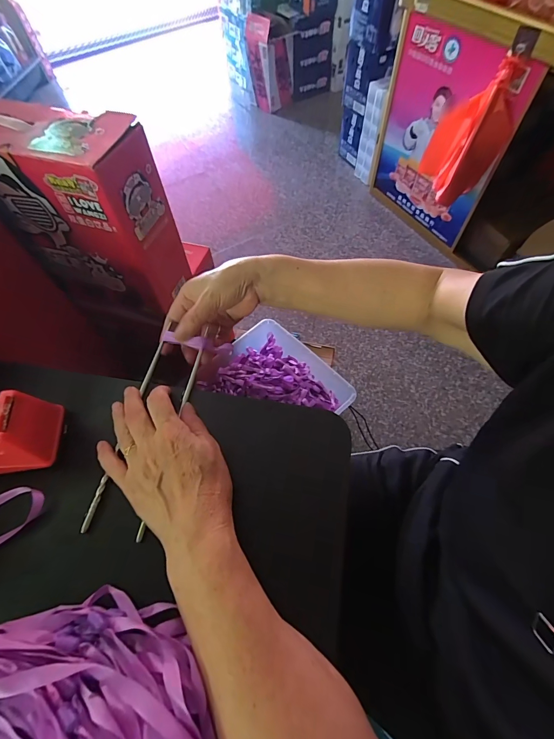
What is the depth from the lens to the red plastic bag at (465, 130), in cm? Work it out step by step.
Opposite edges: (525, 65), (432, 186)
Physical span across the line of sight: about 51.5 cm
Span in pixels = sqrt((525 - 432)^2 + (186 - 65)^2) = 153 px
Focal length: about 330 px
Depth = focal length * physical span / span in pixels = 330 * 51.5 / 153 = 111.1 cm
